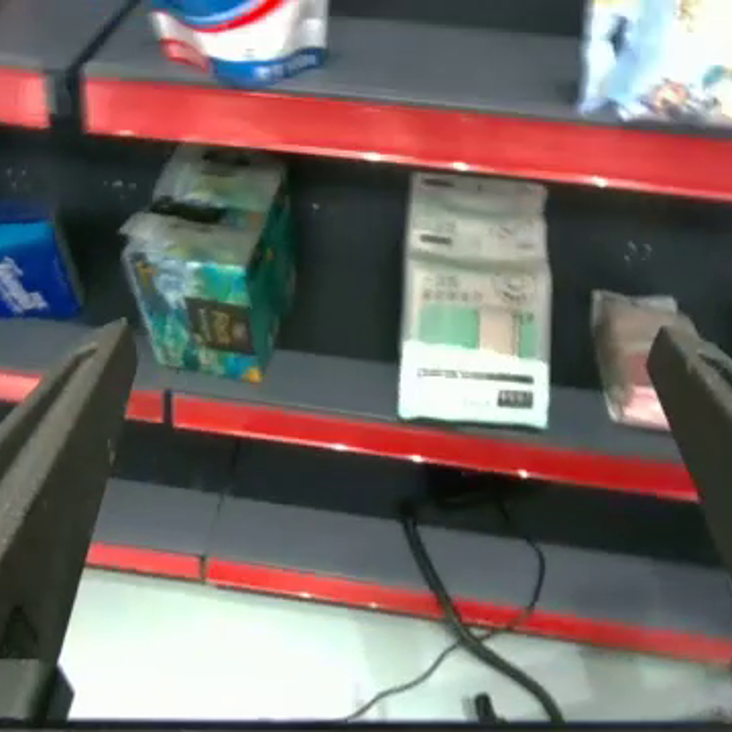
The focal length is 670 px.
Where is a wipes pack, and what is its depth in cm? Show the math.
Location: (251, 39)
Edge pixels: (161, 43), (324, 43)
Span in the image = 324 - 161 = 163 px
Physical span: about 12.9 cm
Depth = focal length * physical span / span in the image = 670 * 12.9 / 163 = 53.0 cm
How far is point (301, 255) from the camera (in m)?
0.95
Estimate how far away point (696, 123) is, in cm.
46.8
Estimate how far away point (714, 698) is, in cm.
107.5
